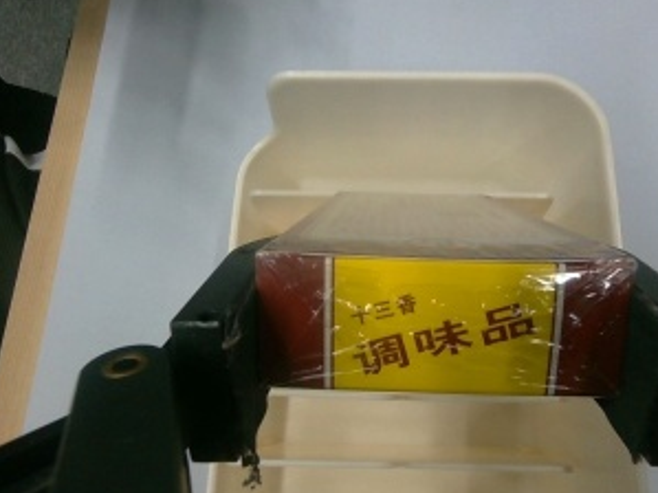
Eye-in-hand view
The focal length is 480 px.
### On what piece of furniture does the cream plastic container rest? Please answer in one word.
Table

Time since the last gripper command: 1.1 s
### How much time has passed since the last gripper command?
The time since the last gripper command is 1.1 s.

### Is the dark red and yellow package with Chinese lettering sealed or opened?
Sealed in clear film

### Is the tray at (441, 108) nearer the camera than the box at (441, 322), or is it the reverse?
the box

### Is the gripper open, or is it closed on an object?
The gripper is closed on a dark red and yellow package.

